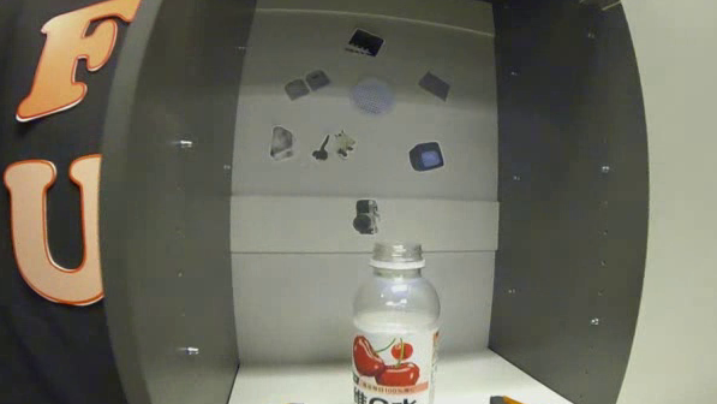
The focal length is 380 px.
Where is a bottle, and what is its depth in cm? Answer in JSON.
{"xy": [394, 354], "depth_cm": 24.1}
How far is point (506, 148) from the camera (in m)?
0.486
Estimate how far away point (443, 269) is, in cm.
49.6
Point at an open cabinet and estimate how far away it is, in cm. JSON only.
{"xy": [193, 195], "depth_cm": 26.9}
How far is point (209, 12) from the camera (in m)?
0.224
